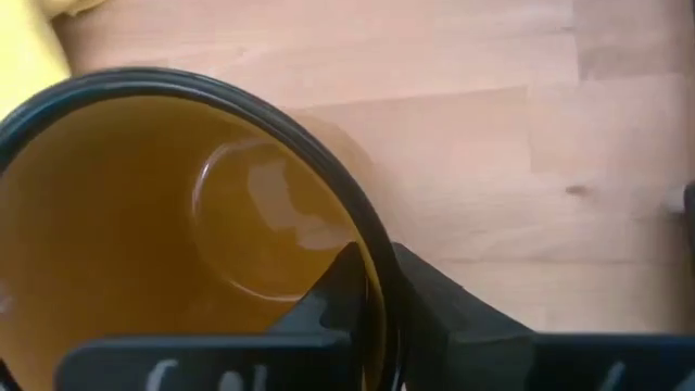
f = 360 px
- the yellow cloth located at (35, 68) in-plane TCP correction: Left 24.4cm, up 5.2cm
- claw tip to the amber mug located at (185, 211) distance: 9.6cm
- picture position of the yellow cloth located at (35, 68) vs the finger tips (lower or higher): Higher
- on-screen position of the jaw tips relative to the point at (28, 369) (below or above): Above
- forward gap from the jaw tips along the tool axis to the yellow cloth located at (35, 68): 18.3cm
